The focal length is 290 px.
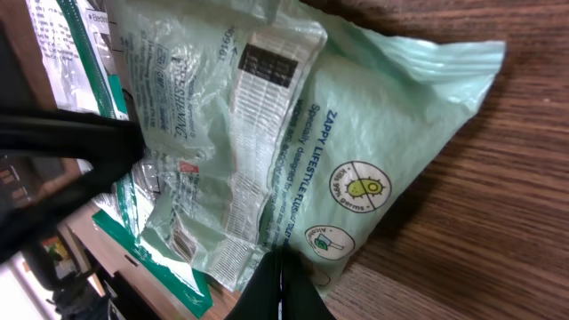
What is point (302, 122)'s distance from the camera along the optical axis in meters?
0.063

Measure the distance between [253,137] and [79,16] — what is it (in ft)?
0.367

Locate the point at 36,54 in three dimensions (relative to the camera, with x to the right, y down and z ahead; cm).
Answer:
(-21.7, -9.2, 25.2)

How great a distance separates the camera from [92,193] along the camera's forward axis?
0.309 feet

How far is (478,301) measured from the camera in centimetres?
7.0

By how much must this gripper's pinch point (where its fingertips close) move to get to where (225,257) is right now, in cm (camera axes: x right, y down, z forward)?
(-2.0, 0.1, 1.0)

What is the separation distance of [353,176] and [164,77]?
6.0 cm

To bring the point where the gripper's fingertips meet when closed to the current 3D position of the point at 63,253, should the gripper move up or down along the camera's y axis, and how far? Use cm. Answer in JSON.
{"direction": "down", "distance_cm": 53.4}

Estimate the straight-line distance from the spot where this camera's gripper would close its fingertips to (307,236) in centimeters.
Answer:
2.3

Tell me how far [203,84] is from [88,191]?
0.055 metres

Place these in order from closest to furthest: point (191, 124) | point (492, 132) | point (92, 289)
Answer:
1. point (492, 132)
2. point (191, 124)
3. point (92, 289)

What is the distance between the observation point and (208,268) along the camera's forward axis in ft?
0.367

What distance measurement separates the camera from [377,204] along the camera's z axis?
0.065 m

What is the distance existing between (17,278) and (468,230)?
290.6 cm

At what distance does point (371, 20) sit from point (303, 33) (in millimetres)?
15

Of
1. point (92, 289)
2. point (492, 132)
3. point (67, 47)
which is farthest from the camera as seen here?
point (92, 289)

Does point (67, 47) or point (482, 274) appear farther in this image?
point (67, 47)

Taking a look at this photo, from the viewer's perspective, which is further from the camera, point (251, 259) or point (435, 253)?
point (251, 259)

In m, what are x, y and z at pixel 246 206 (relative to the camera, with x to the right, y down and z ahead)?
(-0.010, 0.014, 0.085)

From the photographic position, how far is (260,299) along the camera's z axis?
63mm

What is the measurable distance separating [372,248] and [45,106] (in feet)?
1.203

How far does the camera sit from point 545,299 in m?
0.060

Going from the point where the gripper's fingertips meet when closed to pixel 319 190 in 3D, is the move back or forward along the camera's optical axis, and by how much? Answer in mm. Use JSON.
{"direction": "back", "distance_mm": 26}

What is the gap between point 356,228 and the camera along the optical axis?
2.76 inches

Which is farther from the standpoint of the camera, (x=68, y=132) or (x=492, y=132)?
(x=68, y=132)

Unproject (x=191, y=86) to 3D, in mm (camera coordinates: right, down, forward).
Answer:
(-25, -20, 78)

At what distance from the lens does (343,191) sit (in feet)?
0.218
